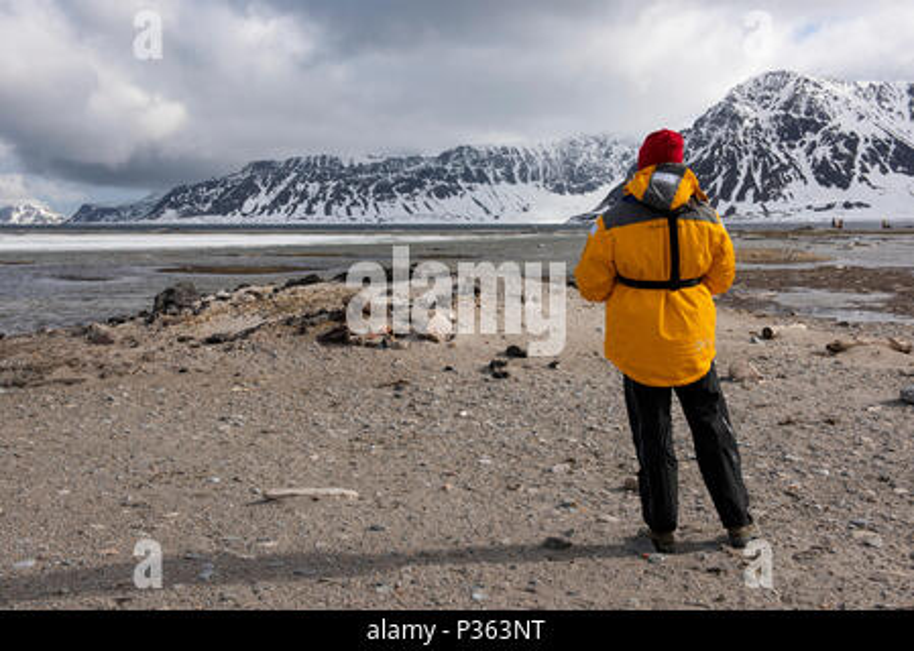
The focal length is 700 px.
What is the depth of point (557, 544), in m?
4.934
